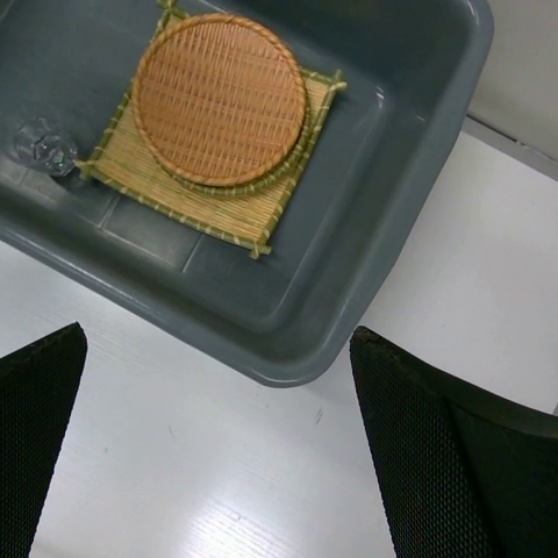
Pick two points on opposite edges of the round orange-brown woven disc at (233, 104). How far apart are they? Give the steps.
Actual size: about 17.8 cm
Endpoints: (138, 73), (301, 127)
Size in the image = sqrt((301 - 138)^2 + (127 - 73)^2) = 172 px
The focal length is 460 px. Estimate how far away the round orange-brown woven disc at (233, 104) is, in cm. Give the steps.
Depth = focal length * actual size / size in the image = 460 * 17.8 / 172 = 47.6 cm
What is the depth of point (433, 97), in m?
0.402
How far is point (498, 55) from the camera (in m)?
0.433
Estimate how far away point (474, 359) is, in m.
0.504
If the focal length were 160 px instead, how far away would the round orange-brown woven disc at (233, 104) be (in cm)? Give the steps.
Depth = focal length * actual size / size in the image = 160 * 17.8 / 172 = 16.6 cm
